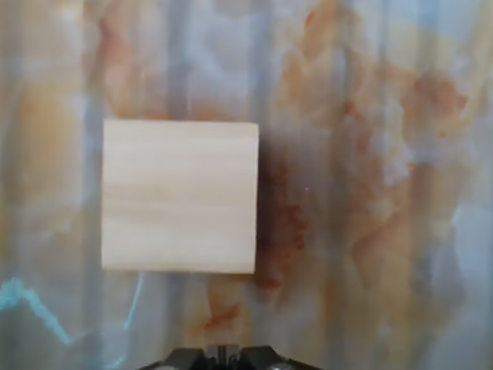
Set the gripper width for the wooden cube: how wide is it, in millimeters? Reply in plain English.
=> Around 59 millimeters, I'd say.
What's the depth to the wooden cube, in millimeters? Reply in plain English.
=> 236 millimeters, roughly.
